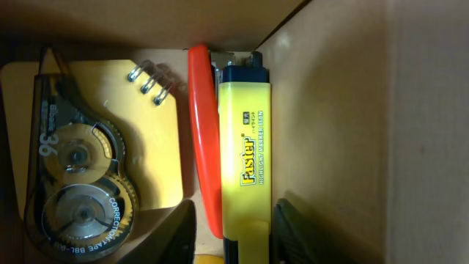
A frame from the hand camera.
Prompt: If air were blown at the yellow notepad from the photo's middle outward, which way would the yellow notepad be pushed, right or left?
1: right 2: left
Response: 2

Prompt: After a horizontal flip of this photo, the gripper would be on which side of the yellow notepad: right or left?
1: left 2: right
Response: 1

